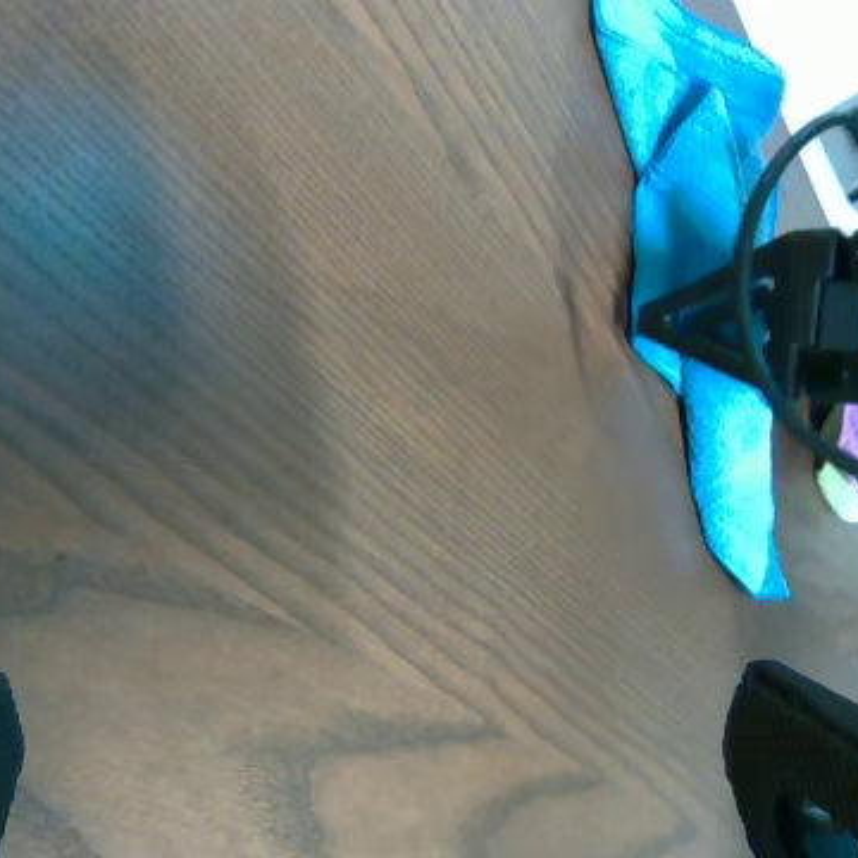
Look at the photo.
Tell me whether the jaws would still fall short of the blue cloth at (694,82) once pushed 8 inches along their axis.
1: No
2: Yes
2
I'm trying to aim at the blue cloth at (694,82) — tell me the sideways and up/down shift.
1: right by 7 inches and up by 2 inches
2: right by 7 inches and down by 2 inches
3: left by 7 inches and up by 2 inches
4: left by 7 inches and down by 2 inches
1
